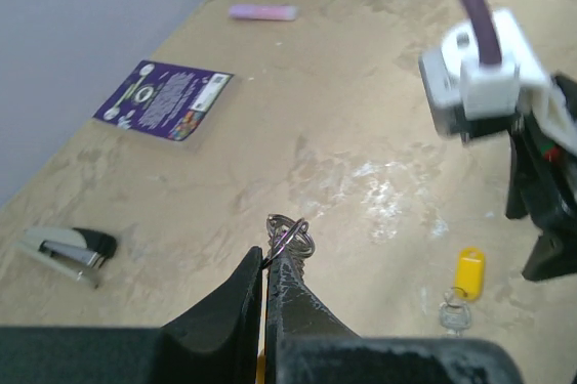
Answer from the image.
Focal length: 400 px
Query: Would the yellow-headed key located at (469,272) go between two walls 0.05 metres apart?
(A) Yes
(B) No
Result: A
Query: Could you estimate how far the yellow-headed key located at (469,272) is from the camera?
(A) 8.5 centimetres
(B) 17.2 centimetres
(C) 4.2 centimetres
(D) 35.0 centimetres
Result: D
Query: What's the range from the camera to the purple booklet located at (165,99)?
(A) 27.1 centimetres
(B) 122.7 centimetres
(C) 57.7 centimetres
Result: C
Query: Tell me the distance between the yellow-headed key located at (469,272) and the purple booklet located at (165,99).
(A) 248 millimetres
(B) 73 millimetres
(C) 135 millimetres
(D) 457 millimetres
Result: D
